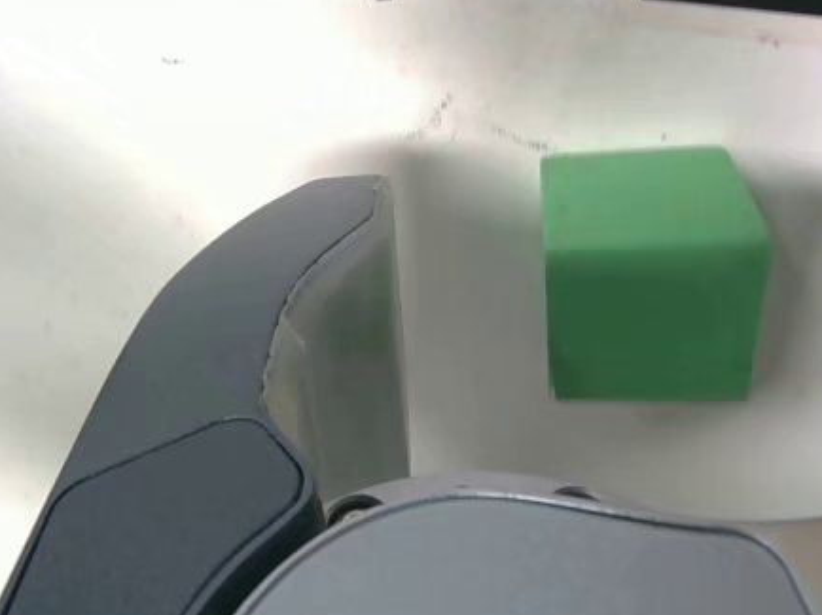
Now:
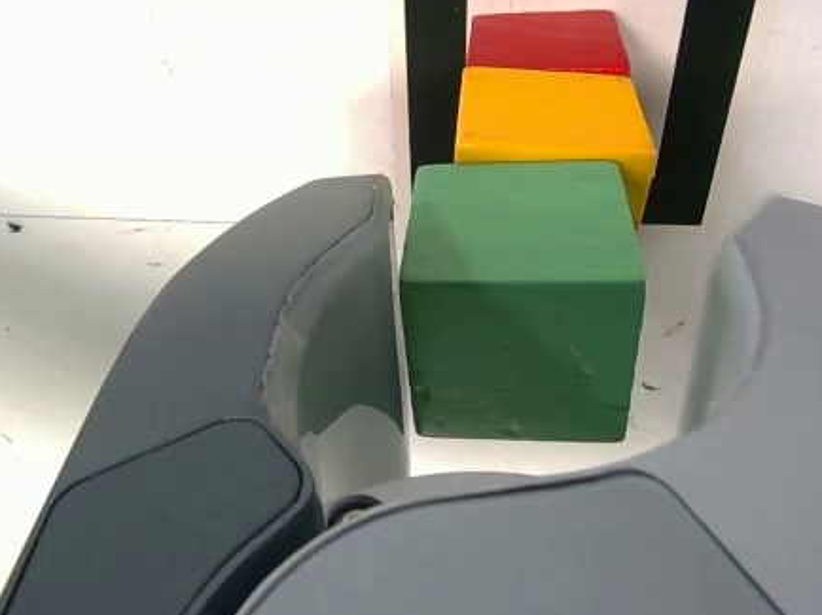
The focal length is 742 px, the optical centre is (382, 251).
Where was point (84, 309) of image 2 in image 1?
[38, 138]
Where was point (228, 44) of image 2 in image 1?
out of view
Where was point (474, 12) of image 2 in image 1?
out of view
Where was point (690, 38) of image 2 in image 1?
out of view
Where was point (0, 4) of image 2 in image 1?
out of view
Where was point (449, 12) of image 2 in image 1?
out of view
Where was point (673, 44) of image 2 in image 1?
out of view
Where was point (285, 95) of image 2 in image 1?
out of view
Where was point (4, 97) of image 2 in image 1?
out of view
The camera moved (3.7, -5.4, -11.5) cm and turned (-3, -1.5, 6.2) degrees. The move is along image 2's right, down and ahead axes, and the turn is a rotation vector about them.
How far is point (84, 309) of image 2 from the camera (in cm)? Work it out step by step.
Match in image 1: (38, 138)
Lens distortion: small
Corrected for the turn = (38, 138) rotated by (3, 1.5, -6.2) degrees = (46, 136)
Parallax in y = 136 - 309 = -173 px
Pixels from centre = 136 - 251 = -115 px
Depth = (focal length * move down - pixels from centre * move ahead) / parallax = (742 * (-5.4) - (-115) * (-11.5)) / (-173) = (-4006.8 - 1322.5) / (-173) = -5329.3 / (-173) = 30.8 cm
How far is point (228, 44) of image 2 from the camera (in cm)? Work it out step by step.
Match in image 1: out of view, so can't triangulate
Estimated depth ≈ 22.9 cm
